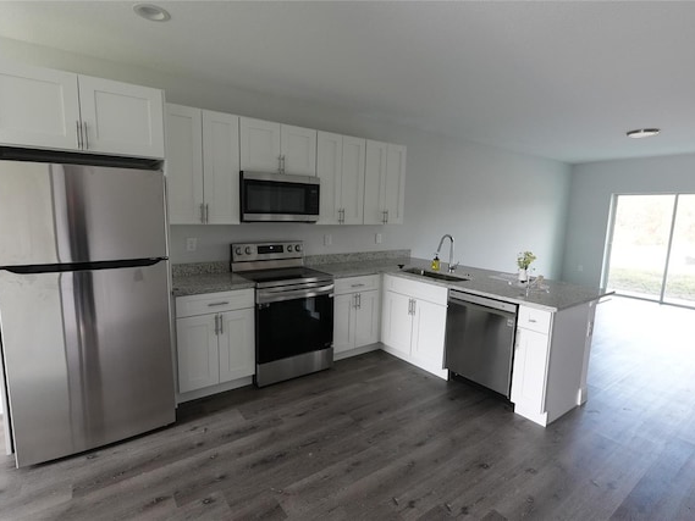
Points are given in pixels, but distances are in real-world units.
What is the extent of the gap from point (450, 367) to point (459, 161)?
130 inches

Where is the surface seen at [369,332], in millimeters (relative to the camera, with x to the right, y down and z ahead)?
(230, 768, 3816)

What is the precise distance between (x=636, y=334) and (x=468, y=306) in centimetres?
337

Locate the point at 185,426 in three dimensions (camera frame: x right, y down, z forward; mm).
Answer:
(-1156, 1179, 2503)

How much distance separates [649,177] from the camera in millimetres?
6546

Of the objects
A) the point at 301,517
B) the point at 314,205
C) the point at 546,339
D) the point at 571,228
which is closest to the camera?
the point at 301,517

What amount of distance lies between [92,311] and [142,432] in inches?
35.8

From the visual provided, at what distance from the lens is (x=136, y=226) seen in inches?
86.1

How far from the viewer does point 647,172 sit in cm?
655

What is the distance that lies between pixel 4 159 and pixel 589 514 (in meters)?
3.71

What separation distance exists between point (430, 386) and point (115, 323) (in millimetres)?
2531

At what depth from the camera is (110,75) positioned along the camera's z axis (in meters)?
2.74

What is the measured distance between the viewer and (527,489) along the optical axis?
6.69 feet

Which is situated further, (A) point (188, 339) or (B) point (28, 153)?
(A) point (188, 339)

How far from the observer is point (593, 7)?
188 cm

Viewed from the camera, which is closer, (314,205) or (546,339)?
(546,339)

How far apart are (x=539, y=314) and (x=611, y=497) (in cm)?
109

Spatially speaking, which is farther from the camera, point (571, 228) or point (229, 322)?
point (571, 228)

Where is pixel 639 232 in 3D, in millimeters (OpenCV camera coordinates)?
(5513, -534, 6901)

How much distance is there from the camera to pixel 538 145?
5.69 metres

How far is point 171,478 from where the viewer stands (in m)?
2.01

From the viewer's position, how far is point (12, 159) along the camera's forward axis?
2.03m

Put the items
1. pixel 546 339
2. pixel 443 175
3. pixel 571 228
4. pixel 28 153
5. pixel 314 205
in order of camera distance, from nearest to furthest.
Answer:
1. pixel 28 153
2. pixel 546 339
3. pixel 314 205
4. pixel 443 175
5. pixel 571 228
